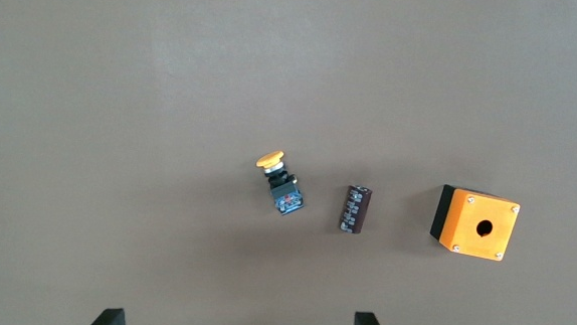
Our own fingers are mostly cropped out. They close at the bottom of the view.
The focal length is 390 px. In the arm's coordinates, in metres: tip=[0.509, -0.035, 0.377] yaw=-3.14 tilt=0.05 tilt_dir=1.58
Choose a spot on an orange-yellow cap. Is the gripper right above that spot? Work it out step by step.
Orange-yellow cap: pixel (269, 160)
Where the gripper would land: (258, 178)
Gap right in the image ≈ 0.016 m
Gap up in the image ≈ 0.028 m
Image right, in the arm's axes = (cos(yaw), sin(yaw)) = (cos(-3.14), sin(-3.14)) = (-1.000, -0.002)
Image up, in the arm's axes = (-sin(yaw), cos(yaw)) = (0.002, -1.000)
Move = gap right × image right + gap up × image up = 0.016 × (-1.000, -0.002) + 0.028 × (0.002, -1.000) = (-0.016, -0.028) m
Goal = tip + move = (0.509, -0.035) + (-0.016, -0.028) = (0.493, -0.063) m
Distance to move = √((-0.016)² + (-0.028)²) = 0.032 m
Lined up (within 0.02 m)? 0.032 ≥ 0.02, so no
